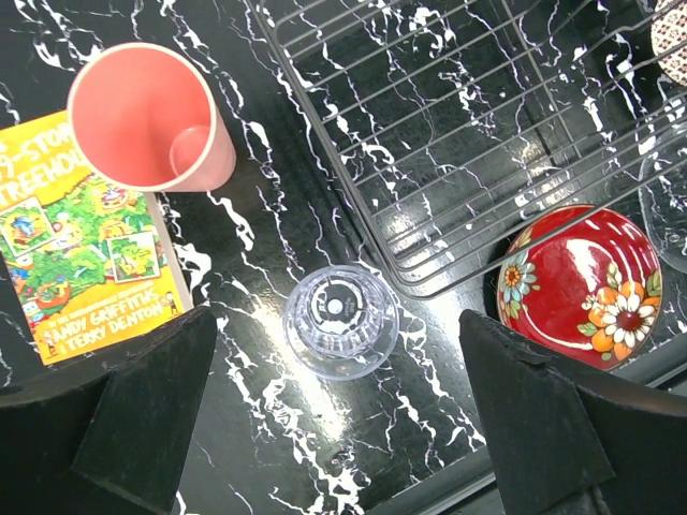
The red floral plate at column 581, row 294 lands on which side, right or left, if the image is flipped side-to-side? left
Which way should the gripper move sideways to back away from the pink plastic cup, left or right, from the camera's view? right
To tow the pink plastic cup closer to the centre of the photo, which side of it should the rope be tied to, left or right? right
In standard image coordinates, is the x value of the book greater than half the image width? no
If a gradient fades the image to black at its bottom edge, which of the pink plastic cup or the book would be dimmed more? the book
